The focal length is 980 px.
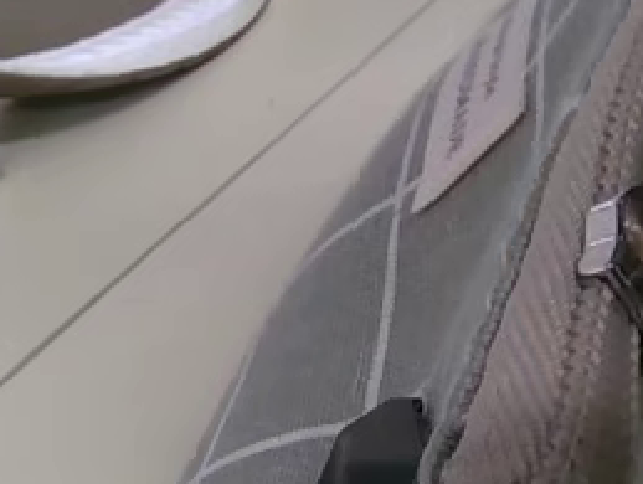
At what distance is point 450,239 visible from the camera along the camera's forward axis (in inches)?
4.81

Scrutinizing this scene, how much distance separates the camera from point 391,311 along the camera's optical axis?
0.121 m

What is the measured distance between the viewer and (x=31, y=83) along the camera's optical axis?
1.158 feet

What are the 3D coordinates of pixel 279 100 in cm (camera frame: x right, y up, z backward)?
(-1.4, 4.6, -33.3)

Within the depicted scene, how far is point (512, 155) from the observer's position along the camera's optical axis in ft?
0.395

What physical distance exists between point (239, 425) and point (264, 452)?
0.41 inches

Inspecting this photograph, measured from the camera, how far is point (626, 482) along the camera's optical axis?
0.191 ft

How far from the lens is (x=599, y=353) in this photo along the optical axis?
0.060 meters

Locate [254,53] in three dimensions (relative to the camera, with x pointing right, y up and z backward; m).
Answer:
(-0.025, 0.071, -0.382)

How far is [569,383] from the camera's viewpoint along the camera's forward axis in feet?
0.195

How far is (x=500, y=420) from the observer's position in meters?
0.060

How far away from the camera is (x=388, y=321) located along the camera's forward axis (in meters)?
0.120

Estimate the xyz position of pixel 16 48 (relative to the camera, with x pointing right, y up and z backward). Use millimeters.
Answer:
(-105, 66, -350)
